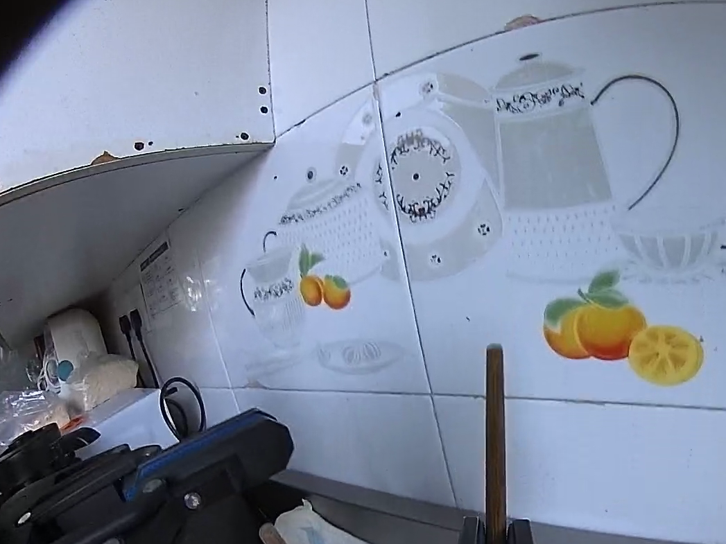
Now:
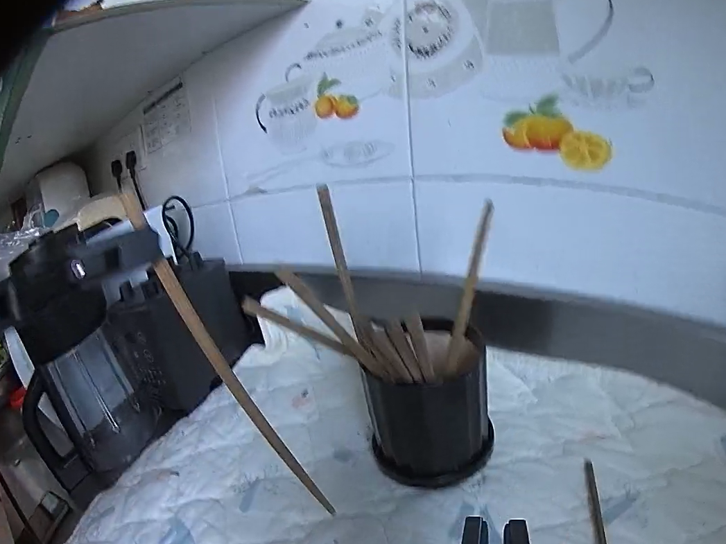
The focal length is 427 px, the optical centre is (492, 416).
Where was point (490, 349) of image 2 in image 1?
out of view
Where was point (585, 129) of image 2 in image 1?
[663, 322]
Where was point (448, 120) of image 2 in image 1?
[467, 315]
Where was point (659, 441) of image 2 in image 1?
out of view
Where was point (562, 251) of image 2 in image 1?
[639, 491]
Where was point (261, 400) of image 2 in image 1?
out of view
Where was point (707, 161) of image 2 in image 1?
out of view
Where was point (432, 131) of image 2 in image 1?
[447, 331]
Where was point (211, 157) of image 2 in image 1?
[207, 336]
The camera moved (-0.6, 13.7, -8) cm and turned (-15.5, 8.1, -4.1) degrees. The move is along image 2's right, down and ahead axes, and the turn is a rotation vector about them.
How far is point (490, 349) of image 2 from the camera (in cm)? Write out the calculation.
Same point in image 1: out of view, so can't triangulate
Depth by eye: about 44.7 cm
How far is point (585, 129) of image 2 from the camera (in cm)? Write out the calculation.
Same point in image 1: (663, 322)
Lens distortion: too large to triangulate
Depth by eye: about 29.9 cm
